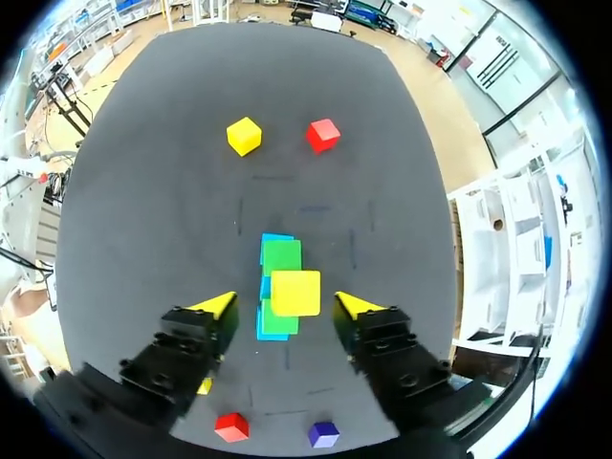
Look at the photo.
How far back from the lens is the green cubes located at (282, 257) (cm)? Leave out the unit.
15.8
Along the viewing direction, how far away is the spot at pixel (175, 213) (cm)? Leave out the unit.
20.4
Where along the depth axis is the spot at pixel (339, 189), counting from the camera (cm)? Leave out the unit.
24.7
